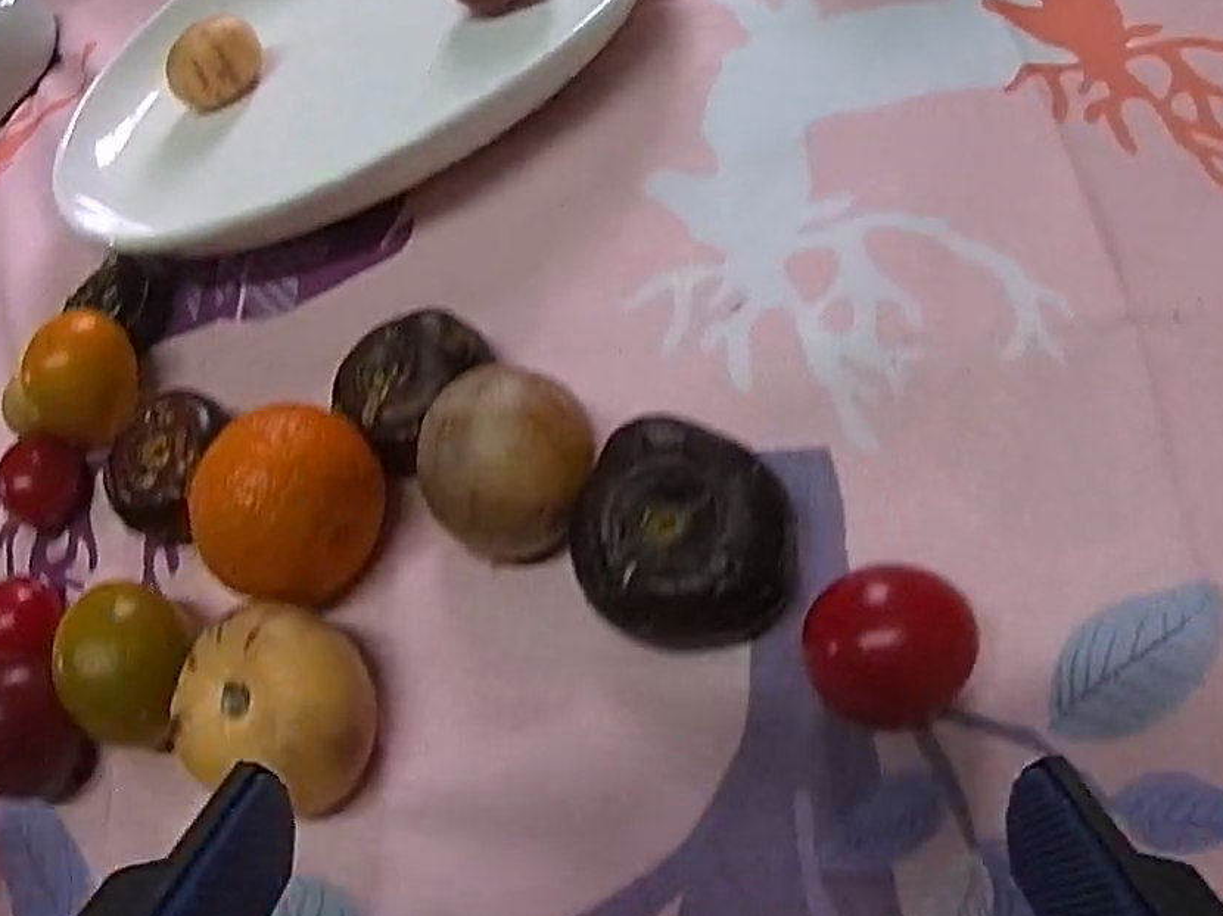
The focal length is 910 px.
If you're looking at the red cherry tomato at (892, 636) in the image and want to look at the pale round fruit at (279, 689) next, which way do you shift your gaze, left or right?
left
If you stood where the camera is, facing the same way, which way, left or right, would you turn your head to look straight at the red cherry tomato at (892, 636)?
right
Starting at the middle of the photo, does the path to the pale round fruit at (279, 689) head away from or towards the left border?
towards
